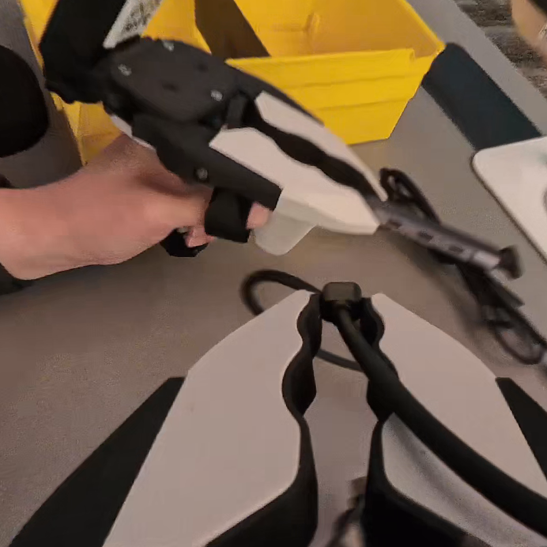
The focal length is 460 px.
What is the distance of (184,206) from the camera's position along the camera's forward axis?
0.854ft

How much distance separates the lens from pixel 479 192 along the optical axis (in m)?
0.455

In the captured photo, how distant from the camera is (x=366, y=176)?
0.264m

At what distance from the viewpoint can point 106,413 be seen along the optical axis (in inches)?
11.31

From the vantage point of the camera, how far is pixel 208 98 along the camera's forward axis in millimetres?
252

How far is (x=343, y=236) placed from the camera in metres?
0.395

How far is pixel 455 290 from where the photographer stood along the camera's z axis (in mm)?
377
